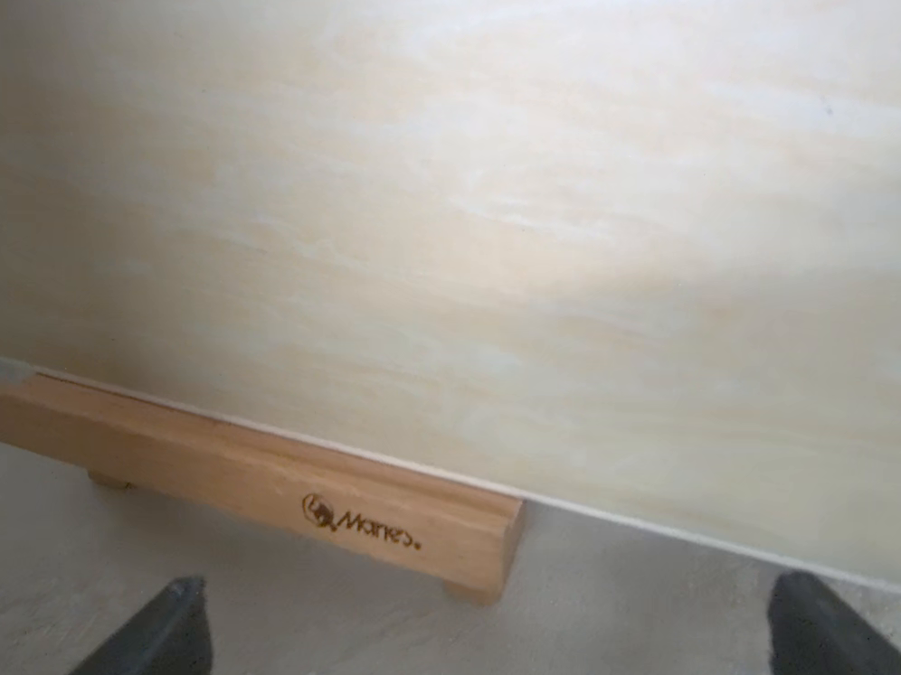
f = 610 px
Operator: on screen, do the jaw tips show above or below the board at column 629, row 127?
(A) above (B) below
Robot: (B)
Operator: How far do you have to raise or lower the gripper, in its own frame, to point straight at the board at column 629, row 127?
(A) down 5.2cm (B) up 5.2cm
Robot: (B)
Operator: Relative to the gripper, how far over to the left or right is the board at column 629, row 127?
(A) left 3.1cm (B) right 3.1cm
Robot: (B)
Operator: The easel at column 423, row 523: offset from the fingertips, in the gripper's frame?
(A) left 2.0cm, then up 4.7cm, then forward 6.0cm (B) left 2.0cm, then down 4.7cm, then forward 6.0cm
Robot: (B)
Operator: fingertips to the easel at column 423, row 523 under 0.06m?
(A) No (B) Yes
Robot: (A)
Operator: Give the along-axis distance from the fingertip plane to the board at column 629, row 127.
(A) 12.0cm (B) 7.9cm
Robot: (B)
